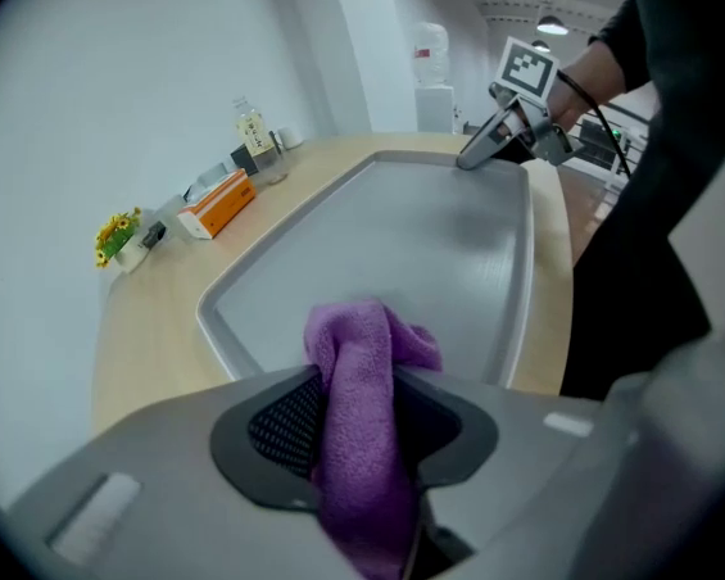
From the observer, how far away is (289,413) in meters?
0.074

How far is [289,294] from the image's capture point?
179 millimetres

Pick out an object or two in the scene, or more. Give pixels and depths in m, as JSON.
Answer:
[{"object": "tray", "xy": [404, 244], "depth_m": 0.185}, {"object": "cloth", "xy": [358, 399], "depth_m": 0.081}]

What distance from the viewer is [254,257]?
0.210 m

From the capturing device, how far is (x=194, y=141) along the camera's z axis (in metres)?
0.450

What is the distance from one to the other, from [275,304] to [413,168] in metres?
0.287

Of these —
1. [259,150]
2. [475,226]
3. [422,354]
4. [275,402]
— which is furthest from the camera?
[259,150]

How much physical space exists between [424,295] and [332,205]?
0.182 m

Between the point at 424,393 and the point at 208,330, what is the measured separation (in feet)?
0.590

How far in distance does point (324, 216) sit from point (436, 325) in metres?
0.194

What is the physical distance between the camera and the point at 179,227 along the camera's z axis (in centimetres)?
32.0

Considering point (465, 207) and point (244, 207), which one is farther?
point (244, 207)

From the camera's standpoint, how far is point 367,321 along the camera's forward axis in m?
0.104

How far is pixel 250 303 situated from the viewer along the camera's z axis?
0.181 metres

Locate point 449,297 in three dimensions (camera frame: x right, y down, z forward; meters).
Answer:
(0.068, 0.006, 0.146)

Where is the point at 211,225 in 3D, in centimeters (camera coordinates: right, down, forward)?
(-29.4, -12.2, 30.3)

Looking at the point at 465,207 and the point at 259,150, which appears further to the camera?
the point at 259,150

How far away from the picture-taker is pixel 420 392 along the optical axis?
0.253 feet
